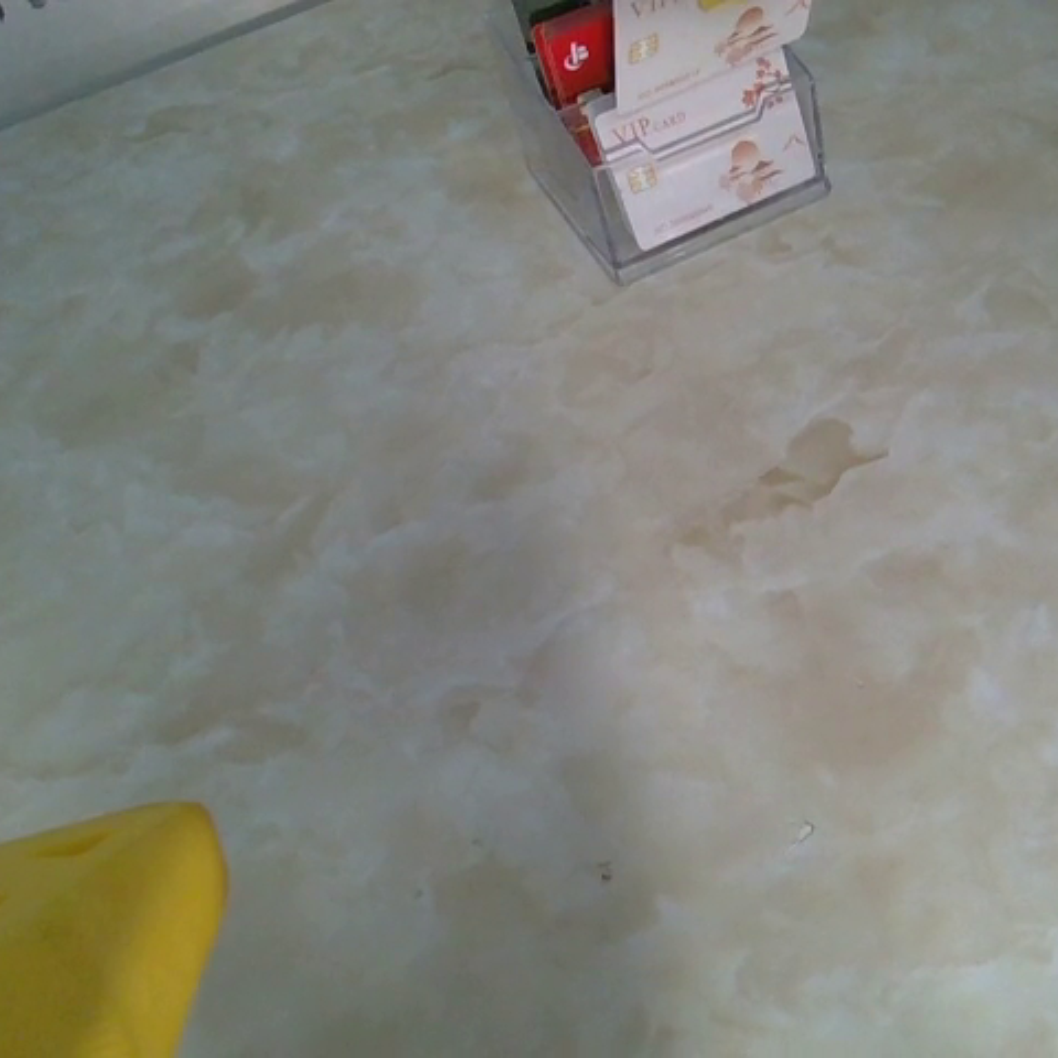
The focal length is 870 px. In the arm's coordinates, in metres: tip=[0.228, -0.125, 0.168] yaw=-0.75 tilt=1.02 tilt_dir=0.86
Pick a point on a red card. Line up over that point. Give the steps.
Red card: pixel (574, 42)
Going straight down, the gripper lands at: (692, 989)
Error right in the image ≈ -0.037 m
Error up in the image ≈ 0.327 m
Image right, in the arm's axes = (cos(yaw), sin(yaw)) = (cos(-0.75), sin(-0.75)) = (0.732, -0.682)
Image up, in the arm's axes = (-sin(yaw), cos(yaw)) = (0.682, 0.732)
Move = error right × image right + error up × image up = -0.037 × (0.732, -0.682) + 0.327 × (0.682, 0.732) = (0.196, 0.265) m
Target = tip + move = (0.228, -0.125) + (0.196, 0.265) = (0.424, 0.140) m
Distance to move = √(0.196² + 0.265²) = 0.330 m
Lined up to begin with (within 0.02 m)? 0.330 ≥ 0.02, so no
